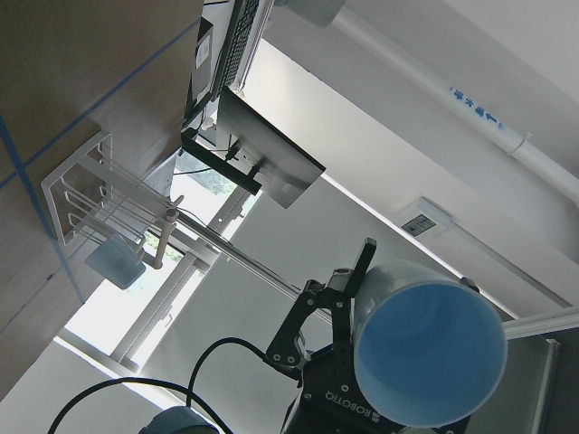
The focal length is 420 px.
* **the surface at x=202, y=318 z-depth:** 244.1 cm
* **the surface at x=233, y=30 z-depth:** 120.3 cm
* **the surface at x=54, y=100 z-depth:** 50.6 cm
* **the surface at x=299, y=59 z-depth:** 231.4 cm
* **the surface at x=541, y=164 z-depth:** 240.7 cm
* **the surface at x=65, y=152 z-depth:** 60.4 cm
